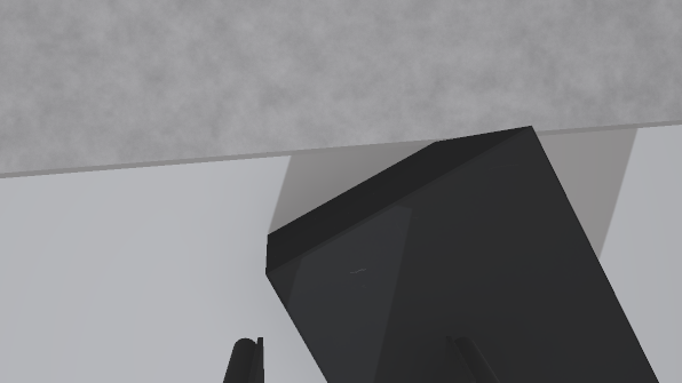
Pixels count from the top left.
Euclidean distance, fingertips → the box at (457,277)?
roughly 3.5cm
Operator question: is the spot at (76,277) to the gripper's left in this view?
yes
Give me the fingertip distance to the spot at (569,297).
roughly 5.8cm
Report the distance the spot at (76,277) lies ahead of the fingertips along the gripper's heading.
roughly 7.7cm
